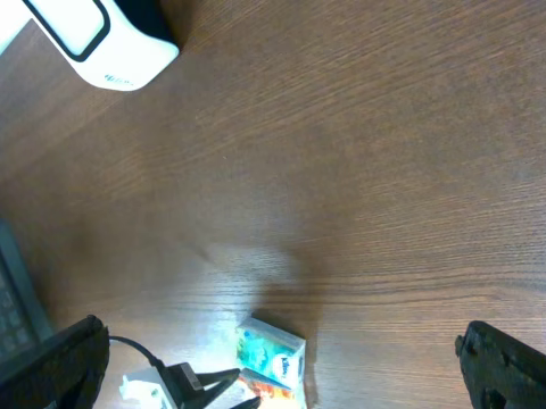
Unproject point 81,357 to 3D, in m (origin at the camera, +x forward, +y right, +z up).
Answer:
(0.084, -0.043, -0.035)

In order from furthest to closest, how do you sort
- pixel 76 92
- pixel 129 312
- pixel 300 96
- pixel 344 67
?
pixel 129 312 > pixel 76 92 > pixel 300 96 > pixel 344 67

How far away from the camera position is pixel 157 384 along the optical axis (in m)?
0.32

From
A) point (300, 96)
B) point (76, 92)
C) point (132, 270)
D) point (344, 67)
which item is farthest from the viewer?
point (132, 270)

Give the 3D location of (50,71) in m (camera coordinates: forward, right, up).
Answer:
(0.487, -0.291, 0.175)

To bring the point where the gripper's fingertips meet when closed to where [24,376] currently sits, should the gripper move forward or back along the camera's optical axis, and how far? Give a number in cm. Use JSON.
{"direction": "back", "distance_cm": 2.8}

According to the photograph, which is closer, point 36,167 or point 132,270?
point 132,270

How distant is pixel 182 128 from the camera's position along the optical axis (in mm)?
390

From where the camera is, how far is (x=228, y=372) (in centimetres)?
41.4

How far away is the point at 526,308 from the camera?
0.26 m

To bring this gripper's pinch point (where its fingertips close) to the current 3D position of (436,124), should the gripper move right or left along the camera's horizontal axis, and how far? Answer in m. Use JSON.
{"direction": "right", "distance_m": 0.114}

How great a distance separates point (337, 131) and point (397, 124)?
1.92 inches

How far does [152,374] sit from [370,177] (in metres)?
0.25

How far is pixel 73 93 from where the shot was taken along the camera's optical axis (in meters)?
0.47

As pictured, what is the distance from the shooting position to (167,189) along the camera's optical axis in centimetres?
42.9

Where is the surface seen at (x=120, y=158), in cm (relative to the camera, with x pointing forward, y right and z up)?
(46.1, -18.9, 5.7)

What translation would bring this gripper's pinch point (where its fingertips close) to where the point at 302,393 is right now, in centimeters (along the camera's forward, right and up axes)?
(31.3, 3.0, -17.6)

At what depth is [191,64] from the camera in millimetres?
359

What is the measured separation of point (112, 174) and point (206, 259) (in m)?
0.17

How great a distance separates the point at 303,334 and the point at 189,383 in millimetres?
122

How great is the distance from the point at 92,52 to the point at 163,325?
0.36m

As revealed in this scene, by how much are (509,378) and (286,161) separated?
0.27 meters

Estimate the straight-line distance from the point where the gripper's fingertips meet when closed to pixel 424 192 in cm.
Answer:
21.8

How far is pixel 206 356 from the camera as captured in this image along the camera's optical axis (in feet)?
1.59

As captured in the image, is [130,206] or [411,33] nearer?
[411,33]

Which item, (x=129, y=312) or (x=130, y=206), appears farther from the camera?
(x=129, y=312)

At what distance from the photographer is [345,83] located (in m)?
0.28
